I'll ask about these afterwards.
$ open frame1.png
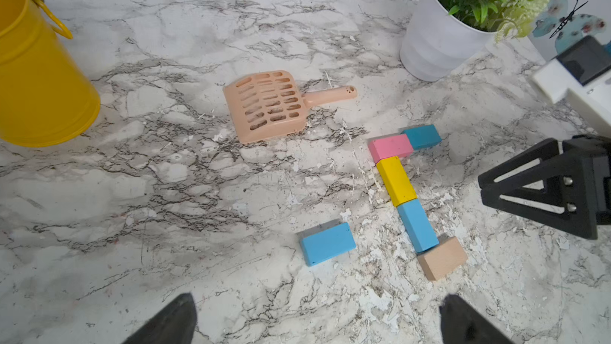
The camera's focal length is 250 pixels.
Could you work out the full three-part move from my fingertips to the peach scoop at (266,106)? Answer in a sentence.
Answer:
Shift 2.5 inches left, 0.0 inches up and 10.0 inches forward.
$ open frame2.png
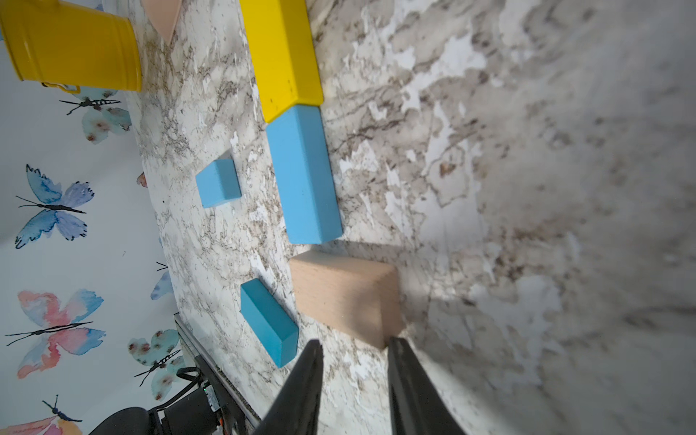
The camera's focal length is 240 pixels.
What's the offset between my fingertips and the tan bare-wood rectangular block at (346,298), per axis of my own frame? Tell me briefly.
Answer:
Estimate: 0.1 inches left, 0.5 inches up and 0.6 inches forward.
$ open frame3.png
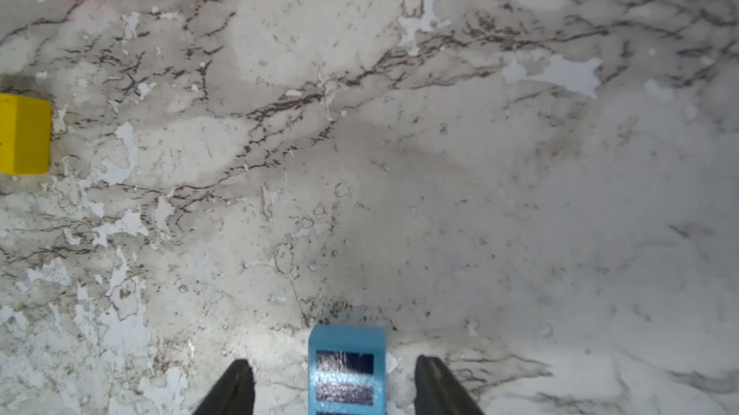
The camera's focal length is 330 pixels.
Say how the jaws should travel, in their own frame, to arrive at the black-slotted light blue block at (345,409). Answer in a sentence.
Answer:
That's 0.2 inches right, 1.0 inches down and 0.3 inches forward.
